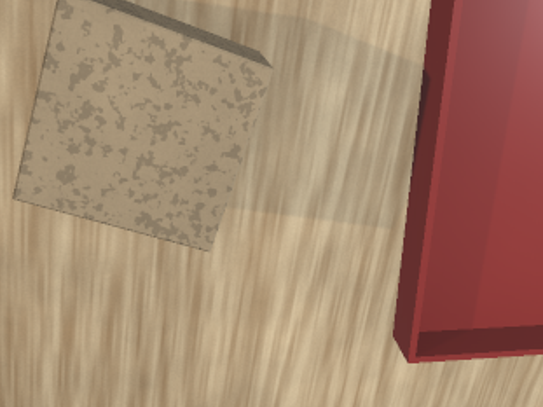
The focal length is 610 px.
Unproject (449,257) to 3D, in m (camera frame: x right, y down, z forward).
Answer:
(0.084, 0.025, 0.282)

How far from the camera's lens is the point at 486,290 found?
29.1 cm

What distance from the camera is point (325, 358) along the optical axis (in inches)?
11.68

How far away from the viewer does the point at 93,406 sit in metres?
0.290

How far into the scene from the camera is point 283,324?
0.287 metres

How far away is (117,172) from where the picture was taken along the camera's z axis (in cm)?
20.3

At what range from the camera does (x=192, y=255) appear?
270mm

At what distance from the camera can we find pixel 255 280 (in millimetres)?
278

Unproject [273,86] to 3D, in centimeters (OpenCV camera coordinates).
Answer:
(0.1, -4.7, 24.9)

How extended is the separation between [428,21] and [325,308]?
134mm

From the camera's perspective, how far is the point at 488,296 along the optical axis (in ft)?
0.957
